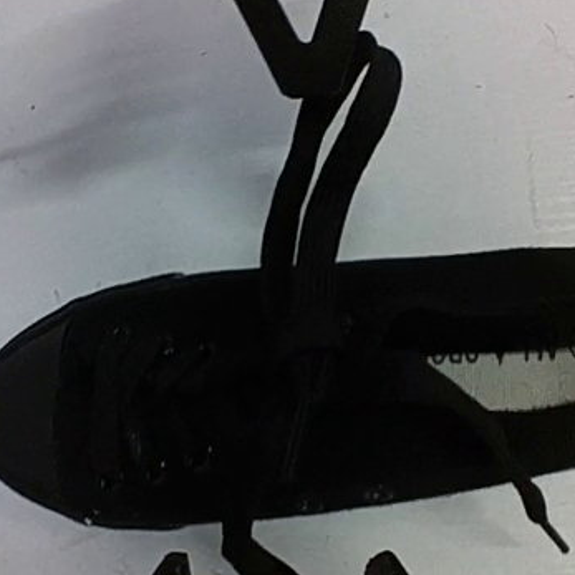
Query: Relative to the hand, does the shoe at (231,375) fall on the left or right?
Result: Left.
Query: Camera distance of the shoe at (231,375) in cm? No need to be exact.
Result: 16 centimetres.
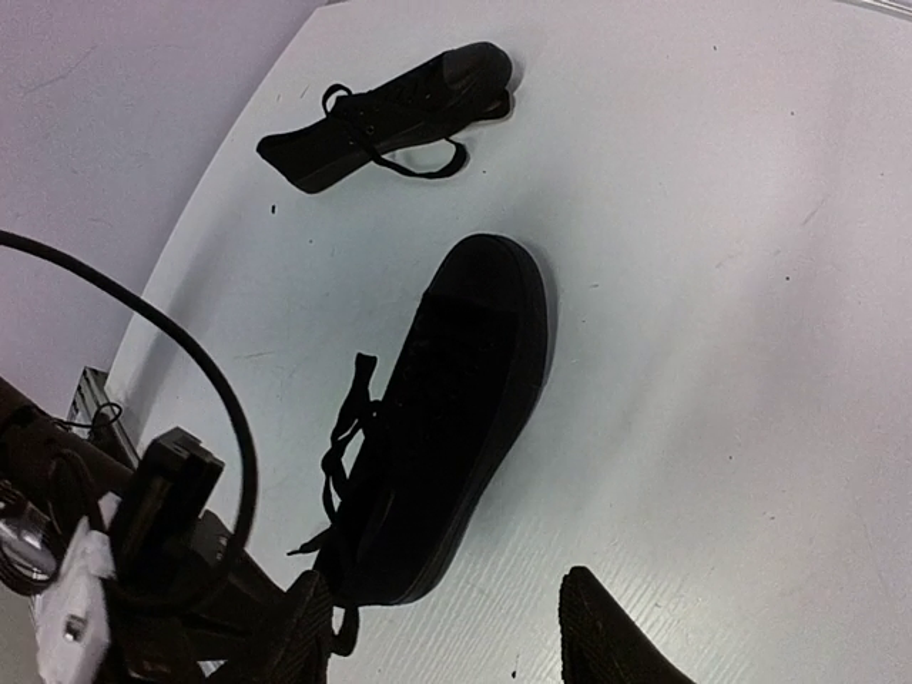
Query: Camera distance of the shoe at (458,89) in cm? No need to be exact.
Result: 37 centimetres.
